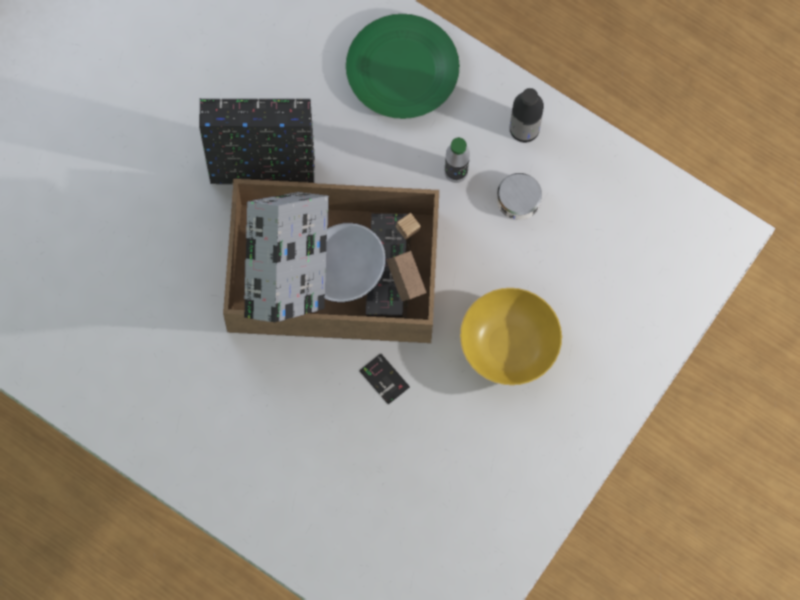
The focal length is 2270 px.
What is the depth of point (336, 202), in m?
4.255
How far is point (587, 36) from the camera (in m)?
5.425
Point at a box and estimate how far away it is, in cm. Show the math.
Pixel: (285, 256)
Endpoints: (284, 319), (287, 194)
Size in the image = sqrt((287 - 284)^2 + (319 - 194)^2) = 125 px
Actual size ≈ 22.3 cm
Depth = focal length * actual size / size in the image = 2270 * 22.3 / 125 = 405.0 cm
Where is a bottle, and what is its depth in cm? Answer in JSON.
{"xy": [457, 160], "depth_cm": 421.4}
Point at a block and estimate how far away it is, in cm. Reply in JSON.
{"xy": [408, 226], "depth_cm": 416.9}
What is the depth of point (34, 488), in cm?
508.0
